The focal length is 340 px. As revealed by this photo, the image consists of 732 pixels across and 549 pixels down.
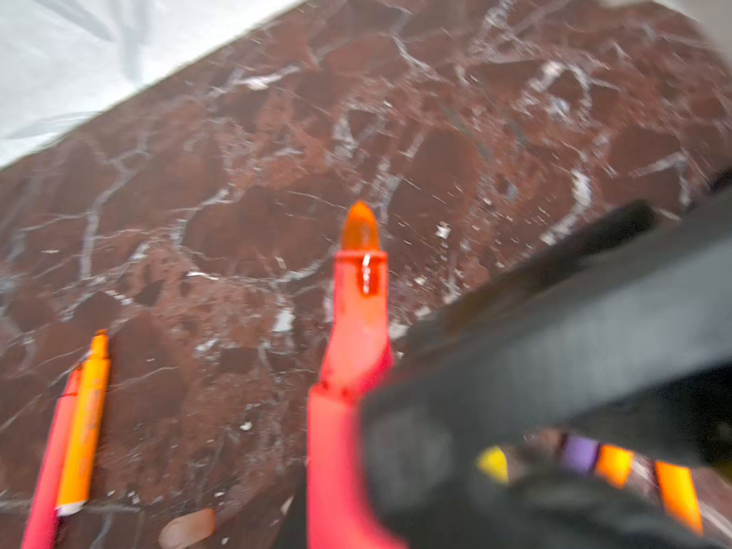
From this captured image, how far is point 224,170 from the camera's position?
1.188 feet

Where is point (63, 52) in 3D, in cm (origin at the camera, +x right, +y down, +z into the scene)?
(-35.9, -24.6, 39.3)

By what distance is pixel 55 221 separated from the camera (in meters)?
0.352

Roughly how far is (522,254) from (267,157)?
27.0 centimetres

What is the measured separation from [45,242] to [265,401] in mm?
289

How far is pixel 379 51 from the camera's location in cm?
42.2

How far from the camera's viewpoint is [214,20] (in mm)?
463

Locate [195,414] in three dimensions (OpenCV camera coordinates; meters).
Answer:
(-0.131, 0.100, 0.264)

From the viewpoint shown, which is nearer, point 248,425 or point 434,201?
point 248,425

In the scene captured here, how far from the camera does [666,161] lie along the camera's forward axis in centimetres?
32.2

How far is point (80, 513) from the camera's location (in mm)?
243

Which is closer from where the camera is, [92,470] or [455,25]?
[92,470]

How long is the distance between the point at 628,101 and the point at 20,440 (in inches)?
24.41

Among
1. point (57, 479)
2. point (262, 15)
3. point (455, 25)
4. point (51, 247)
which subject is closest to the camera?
point (57, 479)

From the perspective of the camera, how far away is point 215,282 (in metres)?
0.308

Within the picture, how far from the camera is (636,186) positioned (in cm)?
31.4

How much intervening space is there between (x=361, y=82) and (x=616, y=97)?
274 mm
